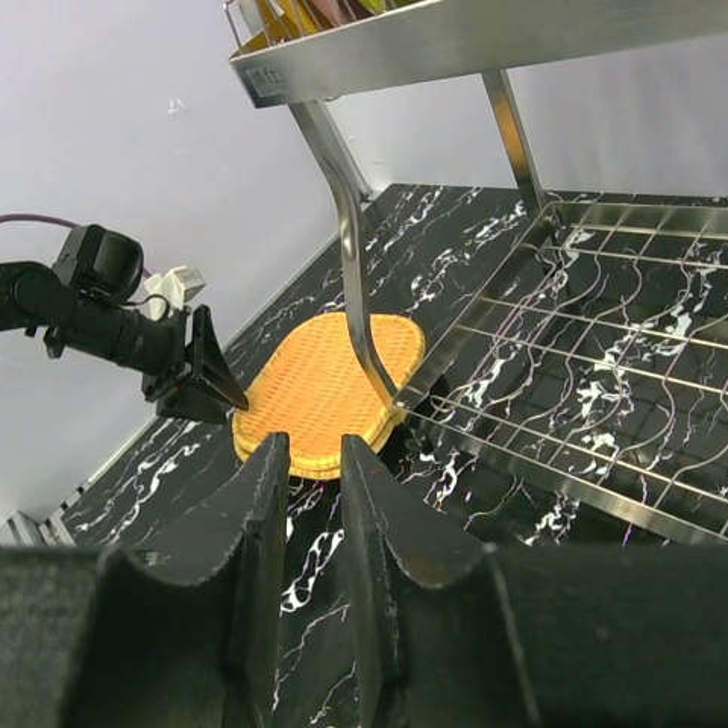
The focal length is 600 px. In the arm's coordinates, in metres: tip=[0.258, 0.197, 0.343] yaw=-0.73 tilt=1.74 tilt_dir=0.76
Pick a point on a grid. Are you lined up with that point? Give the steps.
Grid: pixel (633, 385)
Going straight down, the gripper lands: below the image
Error right in the image: about 0.139 m
Error up in the image: about 0.277 m
Image right, in the arm's axes = (cos(yaw), sin(yaw)) = (cos(-0.73), sin(-0.73)) = (0.745, -0.667)
Image up, in the arm's axes = (-sin(yaw), cos(yaw)) = (0.667, 0.745)
Move = error right * image right + error up * image up = 0.139 * (0.745, -0.667) + 0.277 * (0.667, 0.745) = (0.288, 0.114) m
Target = tip + move = (0.258, 0.197) + (0.288, 0.114) = (0.546, 0.311) m
Distance to move = sqrt(0.288^2 + 0.114^2) = 0.310 m
Lined up (within 0.02 m)? 0.310 >= 0.02, so no
